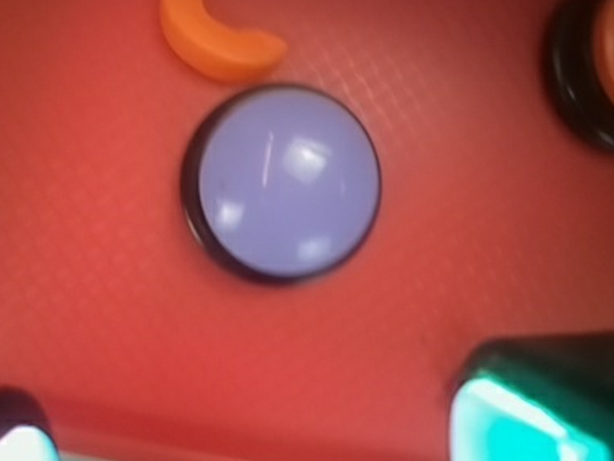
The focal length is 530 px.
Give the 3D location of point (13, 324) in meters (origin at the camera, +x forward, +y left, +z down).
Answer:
(0.223, 0.129, 0.042)

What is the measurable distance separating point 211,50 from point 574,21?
16.3 centimetres

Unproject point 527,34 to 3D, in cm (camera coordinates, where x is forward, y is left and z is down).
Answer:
(25.9, -10.6, -9.4)

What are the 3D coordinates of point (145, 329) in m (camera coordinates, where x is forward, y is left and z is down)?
(0.232, 0.072, 0.044)

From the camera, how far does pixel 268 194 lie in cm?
20.9

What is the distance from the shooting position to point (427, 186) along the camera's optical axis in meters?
0.252

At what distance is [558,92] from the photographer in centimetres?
25.3

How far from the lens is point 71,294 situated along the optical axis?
0.743 ft

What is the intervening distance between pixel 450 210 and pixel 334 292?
0.067 metres

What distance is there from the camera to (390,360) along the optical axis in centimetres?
25.2

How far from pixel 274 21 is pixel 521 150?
132 millimetres

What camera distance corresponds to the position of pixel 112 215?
22.9 cm

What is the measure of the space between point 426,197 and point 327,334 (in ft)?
0.257

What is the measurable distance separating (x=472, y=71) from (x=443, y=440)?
17.6 cm

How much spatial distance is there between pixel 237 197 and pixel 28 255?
0.099m

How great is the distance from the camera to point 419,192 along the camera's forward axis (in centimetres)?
25.2

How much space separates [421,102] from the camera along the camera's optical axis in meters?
0.251

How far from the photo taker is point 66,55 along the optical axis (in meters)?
0.224
